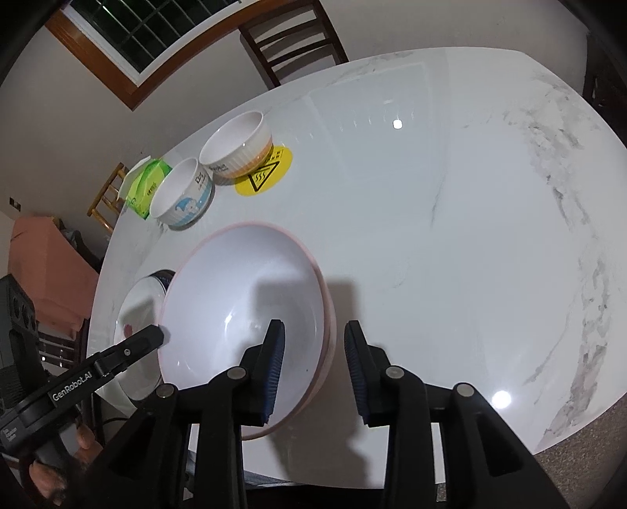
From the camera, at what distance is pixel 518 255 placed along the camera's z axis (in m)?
0.153

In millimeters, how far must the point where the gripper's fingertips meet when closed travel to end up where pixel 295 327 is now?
72

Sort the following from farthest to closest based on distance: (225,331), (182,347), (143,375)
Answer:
1. (143,375)
2. (225,331)
3. (182,347)

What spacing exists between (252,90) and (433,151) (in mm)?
1048

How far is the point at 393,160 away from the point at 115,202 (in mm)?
1613

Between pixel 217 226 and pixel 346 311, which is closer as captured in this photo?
pixel 346 311

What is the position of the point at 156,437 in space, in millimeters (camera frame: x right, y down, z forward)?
(-44, 49, 44)

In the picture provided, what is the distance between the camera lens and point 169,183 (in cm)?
34.6

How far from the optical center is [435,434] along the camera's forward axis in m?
0.131

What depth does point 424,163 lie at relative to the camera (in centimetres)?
22.5

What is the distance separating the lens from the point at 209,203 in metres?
0.350

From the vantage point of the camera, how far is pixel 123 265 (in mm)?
429

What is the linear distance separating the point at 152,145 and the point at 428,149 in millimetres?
1422

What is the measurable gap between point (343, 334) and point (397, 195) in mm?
143

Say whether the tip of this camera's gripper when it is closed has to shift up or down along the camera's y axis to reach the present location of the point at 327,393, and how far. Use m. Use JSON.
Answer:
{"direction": "down", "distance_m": 0.068}

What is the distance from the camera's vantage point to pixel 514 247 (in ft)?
0.516

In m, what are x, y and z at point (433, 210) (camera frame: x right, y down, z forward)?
(0.114, -0.053, 0.202)

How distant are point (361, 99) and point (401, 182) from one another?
8.03 inches

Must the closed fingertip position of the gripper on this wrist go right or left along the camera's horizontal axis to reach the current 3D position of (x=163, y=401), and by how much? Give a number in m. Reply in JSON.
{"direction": "left", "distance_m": 0.050}

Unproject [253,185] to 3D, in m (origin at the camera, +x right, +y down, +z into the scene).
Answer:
(-0.082, -0.114, 0.319)

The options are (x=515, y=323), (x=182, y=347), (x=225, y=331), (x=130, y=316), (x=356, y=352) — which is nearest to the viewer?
(x=356, y=352)

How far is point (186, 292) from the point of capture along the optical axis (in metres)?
0.188

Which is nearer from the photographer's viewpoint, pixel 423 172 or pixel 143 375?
pixel 423 172

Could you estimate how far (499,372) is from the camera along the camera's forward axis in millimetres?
130

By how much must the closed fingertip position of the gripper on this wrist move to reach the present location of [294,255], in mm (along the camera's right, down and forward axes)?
(-14, -44, 41)

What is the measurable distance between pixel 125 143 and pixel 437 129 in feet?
5.047

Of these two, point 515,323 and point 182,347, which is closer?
point 515,323
